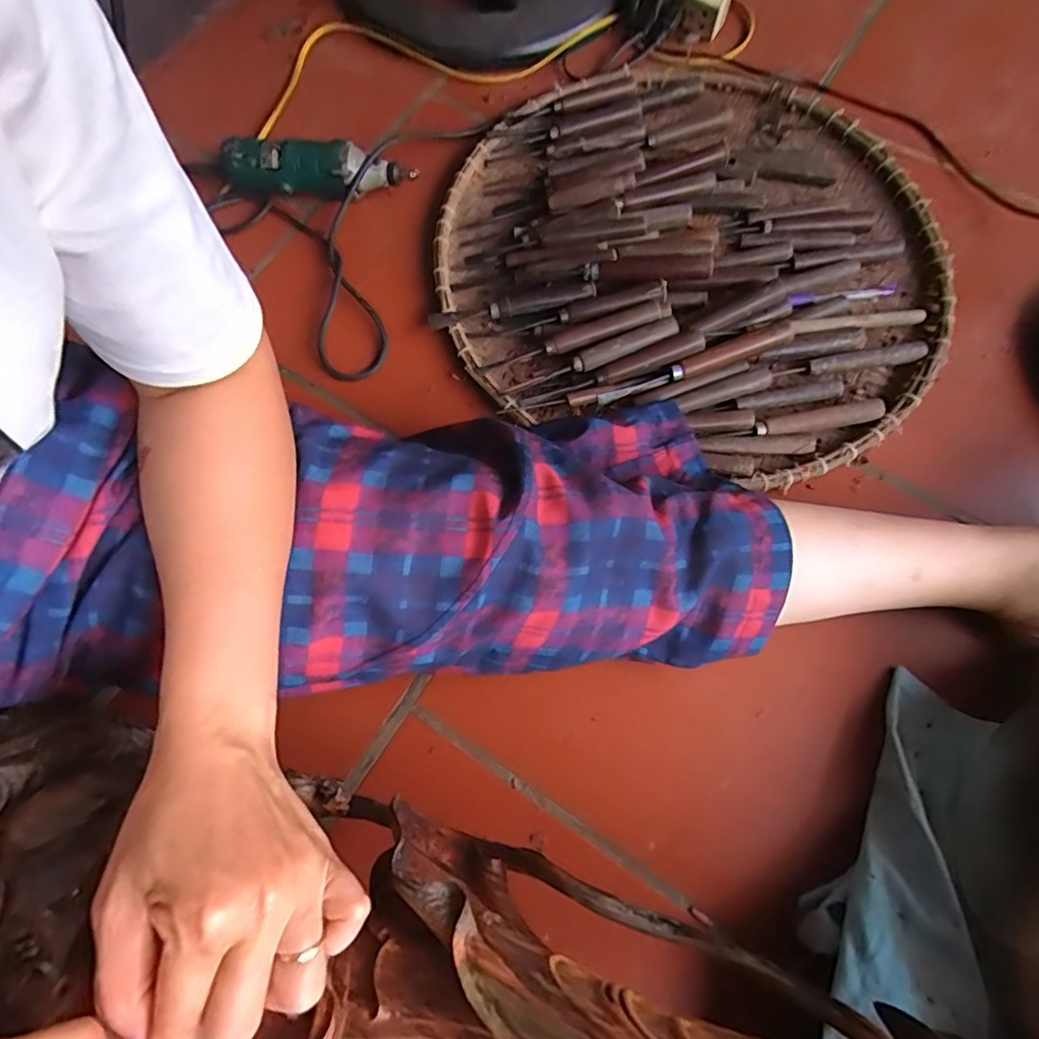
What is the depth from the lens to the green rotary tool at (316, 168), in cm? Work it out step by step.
Edge pixels: (216, 167), (416, 172)
Actual size across the line of sight: about 22.2 cm
Size in pixels = sqrt((416 - 216)^2 + (172 - 167)^2) = 200 px
Focal length: about 570 px
Distance from the camera = focal length * actual size / size in pixels = 570 * 22.2 / 200 = 63.3 cm
